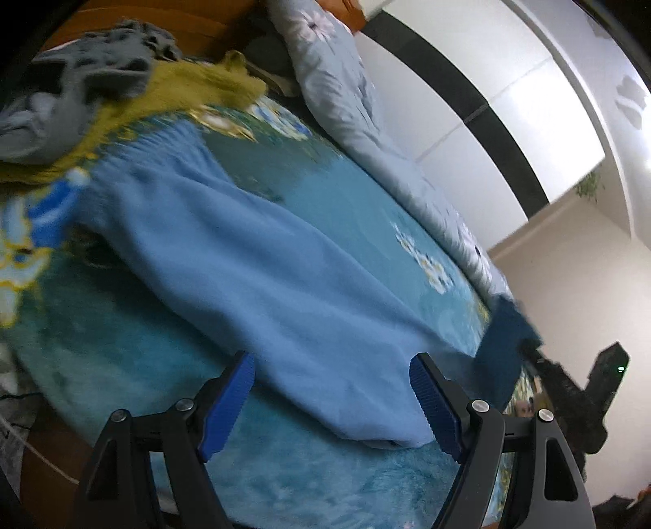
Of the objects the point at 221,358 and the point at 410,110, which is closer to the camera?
the point at 221,358

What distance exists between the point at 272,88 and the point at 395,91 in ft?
4.208

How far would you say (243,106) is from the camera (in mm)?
359

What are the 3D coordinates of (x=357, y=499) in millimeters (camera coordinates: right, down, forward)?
(23, 168, 144)

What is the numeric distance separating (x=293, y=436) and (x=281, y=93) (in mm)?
765

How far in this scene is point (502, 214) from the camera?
5.487 feet

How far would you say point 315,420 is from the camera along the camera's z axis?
16.6 cm

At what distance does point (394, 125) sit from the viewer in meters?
1.493

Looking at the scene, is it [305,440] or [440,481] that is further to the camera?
[440,481]

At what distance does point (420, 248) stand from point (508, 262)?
327.4 centimetres

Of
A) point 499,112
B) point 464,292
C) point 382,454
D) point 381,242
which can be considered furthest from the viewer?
point 499,112

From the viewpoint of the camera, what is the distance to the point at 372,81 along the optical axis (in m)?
1.299

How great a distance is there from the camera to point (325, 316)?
202mm

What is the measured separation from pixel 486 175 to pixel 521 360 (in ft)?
6.134

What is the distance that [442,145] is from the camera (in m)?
1.499

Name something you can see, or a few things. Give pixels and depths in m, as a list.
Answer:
- duvet (358, 117): 0.593 m
- bed (134, 386): 0.099 m

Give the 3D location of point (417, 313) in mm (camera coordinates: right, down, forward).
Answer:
(139, 43, 372)

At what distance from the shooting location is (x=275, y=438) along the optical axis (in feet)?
0.459
